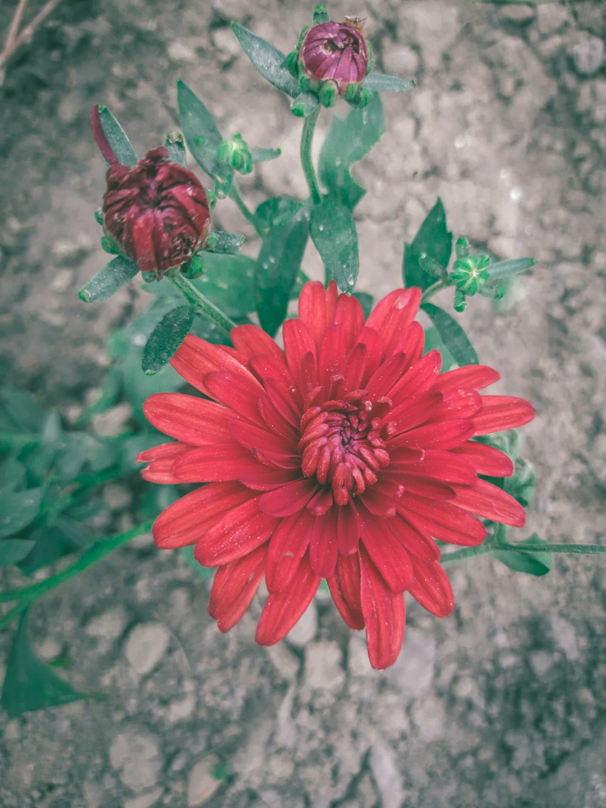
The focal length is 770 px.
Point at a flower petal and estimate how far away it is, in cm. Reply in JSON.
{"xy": [380, 615], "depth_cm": 12.4}
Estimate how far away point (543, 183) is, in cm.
23.1
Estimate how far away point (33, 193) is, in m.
0.221
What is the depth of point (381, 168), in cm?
22.8
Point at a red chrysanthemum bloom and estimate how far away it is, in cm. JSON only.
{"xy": [332, 466], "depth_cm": 12.9}
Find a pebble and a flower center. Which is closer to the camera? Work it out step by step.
Pebble: at (136, 759), depth ≈ 18.4 cm
Flower center: at (343, 444), depth ≈ 13.0 cm
Comparison: 13.0 < 18.4
Closer: flower center
